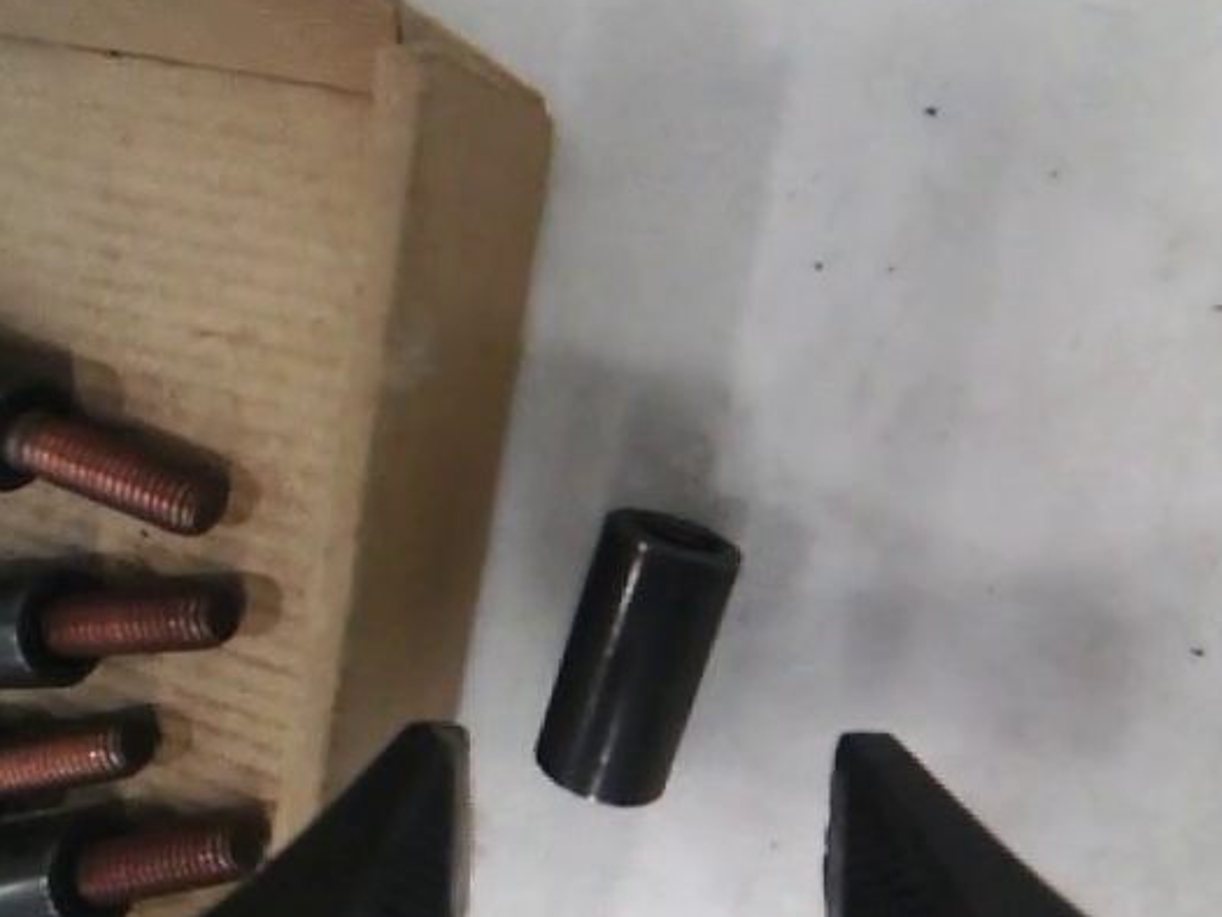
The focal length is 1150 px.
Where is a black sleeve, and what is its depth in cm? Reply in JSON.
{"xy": [638, 655], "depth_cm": 13.9}
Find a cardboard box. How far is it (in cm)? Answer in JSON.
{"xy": [189, 271], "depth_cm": 16.6}
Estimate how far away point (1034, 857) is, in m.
0.142
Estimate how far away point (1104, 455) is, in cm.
13.3
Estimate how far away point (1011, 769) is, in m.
0.142
